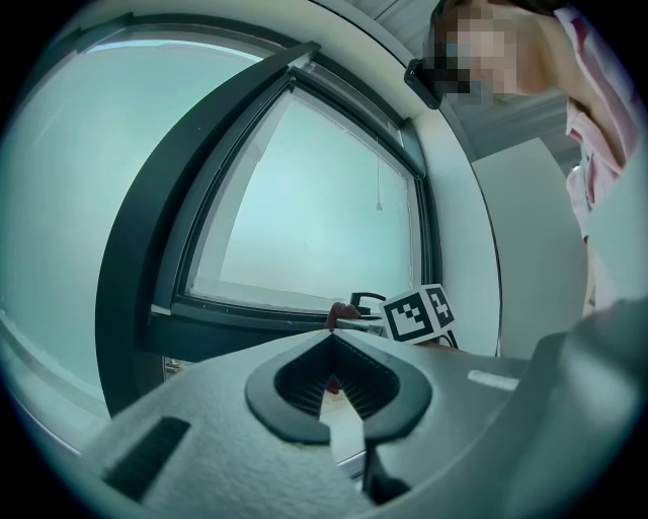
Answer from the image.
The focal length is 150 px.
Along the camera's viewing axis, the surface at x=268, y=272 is 0.328 metres out.
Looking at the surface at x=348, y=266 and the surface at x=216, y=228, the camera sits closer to the surface at x=216, y=228.
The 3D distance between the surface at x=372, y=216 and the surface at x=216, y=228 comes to 0.493 metres.
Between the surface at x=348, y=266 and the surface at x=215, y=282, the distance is 0.346 metres.
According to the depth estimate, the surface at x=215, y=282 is 0.265 metres from the camera.
